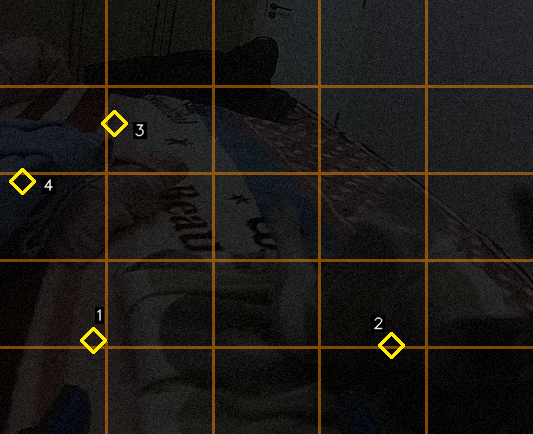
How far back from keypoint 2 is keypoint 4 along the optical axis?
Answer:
by 6.8 cm
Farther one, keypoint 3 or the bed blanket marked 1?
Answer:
That's keypoint 3.
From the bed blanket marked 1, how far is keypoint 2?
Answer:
Around 18.2 cm.
